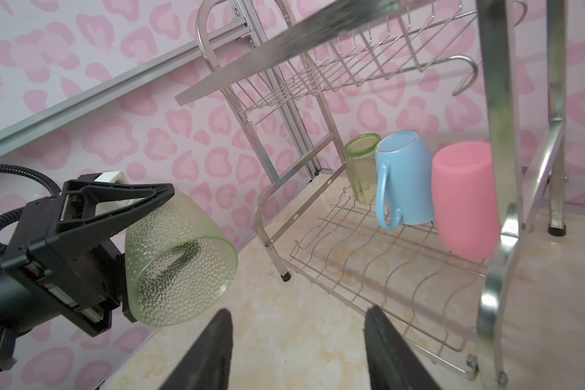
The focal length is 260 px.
how far left-right is the pink cup @ <463, 179> relative to the hand
Measure in centimetres. No need to be exact. Say it as you would aloud.
Right seventeen centimetres.
How far is it from the fingertips to the handle @ <392, 225>? Measure in centimetres. No need to be exact. Say it as you would aloud.
Twenty-nine centimetres.
Along the tool's pointing axis, how far past the tip is the pink cup @ <463, 179>? Measure in centimetres. No need to be exact. Say it as you would aloud.
Sixteen centimetres.
